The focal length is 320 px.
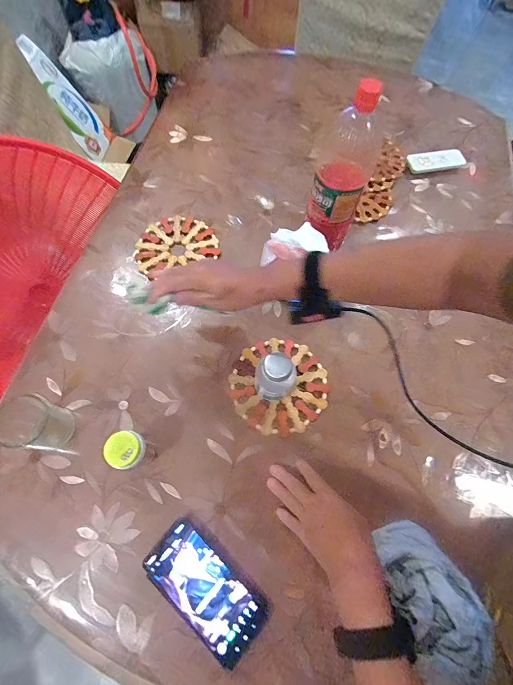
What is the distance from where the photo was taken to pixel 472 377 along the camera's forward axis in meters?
0.551

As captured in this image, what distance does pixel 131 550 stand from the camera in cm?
43.9

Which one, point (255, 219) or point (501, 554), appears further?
point (255, 219)

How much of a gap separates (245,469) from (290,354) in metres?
0.201

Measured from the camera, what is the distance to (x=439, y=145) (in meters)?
0.808

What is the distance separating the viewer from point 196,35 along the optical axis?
5.071ft

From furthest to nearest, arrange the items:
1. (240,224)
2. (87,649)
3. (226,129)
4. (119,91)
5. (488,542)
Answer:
(119,91), (226,129), (240,224), (488,542), (87,649)

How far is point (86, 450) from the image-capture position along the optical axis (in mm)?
483

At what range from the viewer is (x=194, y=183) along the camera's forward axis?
71.5 cm

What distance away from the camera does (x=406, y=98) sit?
0.870m

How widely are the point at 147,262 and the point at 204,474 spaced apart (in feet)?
1.320

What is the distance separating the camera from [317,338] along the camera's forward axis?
559 mm

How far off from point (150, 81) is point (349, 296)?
1.881 m

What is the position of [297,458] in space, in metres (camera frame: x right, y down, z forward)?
(0.063, 0.177, 0.484)

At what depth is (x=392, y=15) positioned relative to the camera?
106.1cm

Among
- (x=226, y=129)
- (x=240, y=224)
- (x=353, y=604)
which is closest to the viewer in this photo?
(x=353, y=604)

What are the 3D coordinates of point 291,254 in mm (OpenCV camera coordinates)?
(59, -150, 540)

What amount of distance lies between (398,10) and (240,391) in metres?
1.384

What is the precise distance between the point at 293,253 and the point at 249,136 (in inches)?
17.48

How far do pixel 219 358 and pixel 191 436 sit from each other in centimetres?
13.3

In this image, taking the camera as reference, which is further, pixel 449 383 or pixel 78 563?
pixel 449 383

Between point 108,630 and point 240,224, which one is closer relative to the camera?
point 108,630

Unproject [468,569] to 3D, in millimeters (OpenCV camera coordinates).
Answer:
(292, 312, 436)
